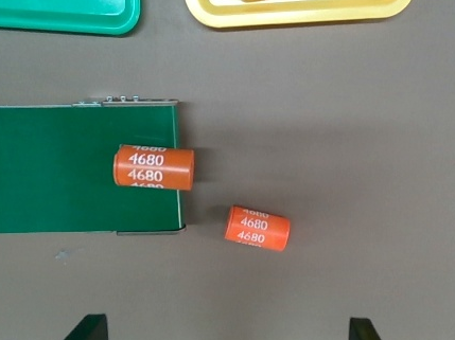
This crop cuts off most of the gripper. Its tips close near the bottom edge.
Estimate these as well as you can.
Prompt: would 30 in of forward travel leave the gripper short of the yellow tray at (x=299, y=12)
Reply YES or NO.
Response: NO

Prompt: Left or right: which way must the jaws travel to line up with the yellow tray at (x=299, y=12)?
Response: right

